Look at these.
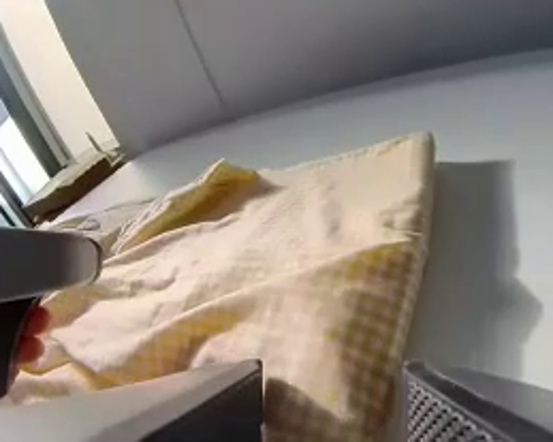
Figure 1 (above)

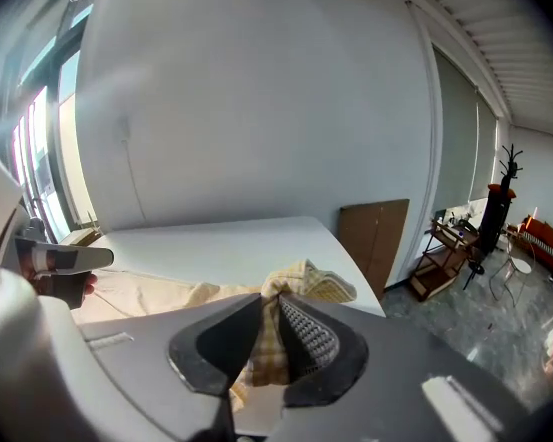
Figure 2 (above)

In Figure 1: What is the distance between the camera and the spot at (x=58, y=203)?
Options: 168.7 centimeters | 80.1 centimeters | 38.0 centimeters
80.1 centimeters
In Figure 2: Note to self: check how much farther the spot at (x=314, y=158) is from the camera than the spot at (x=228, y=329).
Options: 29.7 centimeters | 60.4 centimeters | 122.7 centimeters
60.4 centimeters
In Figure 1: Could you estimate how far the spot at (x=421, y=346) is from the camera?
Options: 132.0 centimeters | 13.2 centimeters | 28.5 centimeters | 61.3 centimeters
13.2 centimeters
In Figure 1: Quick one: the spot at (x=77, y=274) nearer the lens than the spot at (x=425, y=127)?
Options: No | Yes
Yes
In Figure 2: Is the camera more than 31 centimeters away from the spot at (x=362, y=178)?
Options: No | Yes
Yes
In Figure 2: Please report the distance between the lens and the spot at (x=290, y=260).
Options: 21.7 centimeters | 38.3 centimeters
38.3 centimeters
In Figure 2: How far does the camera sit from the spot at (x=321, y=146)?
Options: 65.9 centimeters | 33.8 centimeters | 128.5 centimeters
65.9 centimeters
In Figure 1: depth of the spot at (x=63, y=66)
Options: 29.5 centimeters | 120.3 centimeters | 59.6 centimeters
120.3 centimeters
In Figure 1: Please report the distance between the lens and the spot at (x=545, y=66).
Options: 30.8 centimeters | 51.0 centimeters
30.8 centimeters
